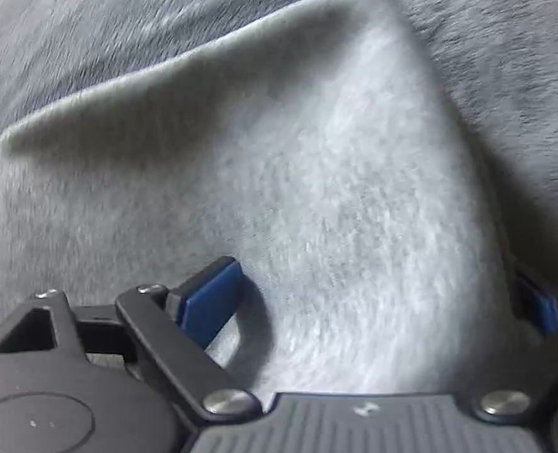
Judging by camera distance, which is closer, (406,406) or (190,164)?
(406,406)

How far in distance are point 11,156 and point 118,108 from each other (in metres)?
0.06

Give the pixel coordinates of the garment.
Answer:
(262, 171)

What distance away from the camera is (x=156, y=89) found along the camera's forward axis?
17.0cm

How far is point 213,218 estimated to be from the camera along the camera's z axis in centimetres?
16.6

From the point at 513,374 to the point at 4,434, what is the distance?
78mm

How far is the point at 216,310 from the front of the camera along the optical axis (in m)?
0.13

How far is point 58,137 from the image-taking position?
0.587 feet

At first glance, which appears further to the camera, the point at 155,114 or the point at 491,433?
the point at 155,114

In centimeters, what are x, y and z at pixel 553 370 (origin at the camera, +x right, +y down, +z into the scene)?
(4.2, 2.4, 6.4)

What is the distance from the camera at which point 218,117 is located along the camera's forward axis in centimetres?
17.3

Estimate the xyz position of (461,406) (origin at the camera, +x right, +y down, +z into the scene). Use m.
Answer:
(0.025, 0.026, 0.061)

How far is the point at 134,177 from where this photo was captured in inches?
7.03

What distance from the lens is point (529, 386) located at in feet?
0.20

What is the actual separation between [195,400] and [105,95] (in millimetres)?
139

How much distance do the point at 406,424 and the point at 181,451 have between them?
0.03 m

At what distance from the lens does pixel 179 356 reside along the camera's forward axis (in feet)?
0.27
